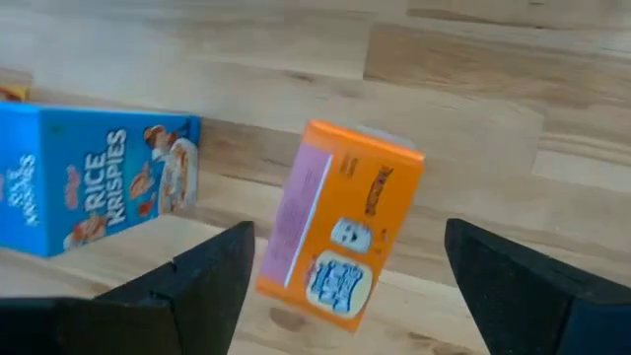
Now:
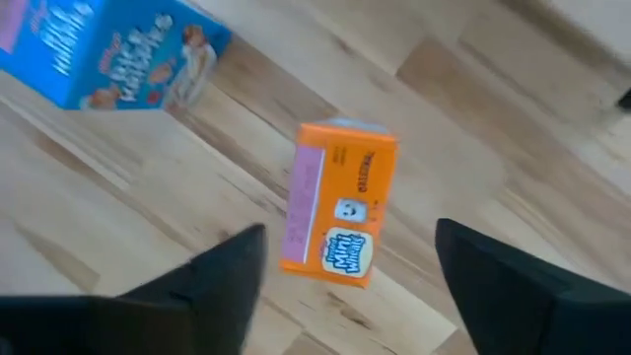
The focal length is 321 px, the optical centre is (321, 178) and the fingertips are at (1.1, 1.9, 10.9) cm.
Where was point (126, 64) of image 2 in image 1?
[96, 190]
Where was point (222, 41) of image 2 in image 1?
[193, 129]
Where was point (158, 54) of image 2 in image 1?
[127, 168]
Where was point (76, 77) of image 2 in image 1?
[46, 223]
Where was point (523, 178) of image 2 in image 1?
[563, 113]
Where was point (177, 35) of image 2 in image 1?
[141, 143]
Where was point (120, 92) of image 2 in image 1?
[104, 218]
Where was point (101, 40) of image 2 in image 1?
[55, 179]
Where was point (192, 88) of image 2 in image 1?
[184, 184]
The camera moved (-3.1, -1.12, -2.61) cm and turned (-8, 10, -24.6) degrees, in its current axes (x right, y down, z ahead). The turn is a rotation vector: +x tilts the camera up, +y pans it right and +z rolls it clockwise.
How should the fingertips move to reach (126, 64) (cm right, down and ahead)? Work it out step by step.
Match in image 1: (96, 190)
Lens distortion: small
Corrected for the turn = (96, 190) rotated by (8, -10, 24.6) degrees = (23, 18)
Parallax in x = 23 - 126 = -103 px
Pixels from centre = 23 - 321 = -298 px
Depth = (focal length * move right - pixels from centre * move ahead) / parallax = (321 * (-3.1) - (-298) * (-2.61)) / (-103) = (-995.1 - 777.78) / (-103) = -1772.88 / (-103) = 17.2 cm
Right of the camera ~ -10.6 cm
Down from the camera ~ -6.2 cm
Offset = (right, down, depth) - fingertips = (-10.6, -6.2, 17.2) - (1.1, 1.9, 10.9) = (-11.7, -8.1, 6.3) cm
Would closing now pinch that exact spot? no
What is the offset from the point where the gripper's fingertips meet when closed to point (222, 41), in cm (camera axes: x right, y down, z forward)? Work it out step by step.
Match in image 1: (193, 129)
Lens distortion: small
Corrected for the turn = (193, 129) rotated by (8, -10, 24.6) degrees = (164, 8)
Parallax in x = 164 - 222 = -58 px
Pixels from centre = 164 - 321 = -157 px
Depth = (focal length * move right - pixels from centre * move ahead) / parallax = (321 * (-3.1) - (-157) * (-2.61)) / (-58) = (-995.1 - 409.77) / (-58) = -1404.87 / (-58) = 24.2 cm
Right of the camera = (x - centre x) * depth / focal length = (222 - 321) * 24.2 / 321 = -7.5 cm
Down from the camera = (y - centre y) * depth / focal length = (41 - 178) * 24.2 / 321 = -10.3 cm
Offset = (right, down, depth) - fingertips = (-7.5, -10.3, 24.2) - (1.1, 1.9, 10.9) = (-8.6, -12.2, 13.3) cm
Would closing now pinch that exact spot? no
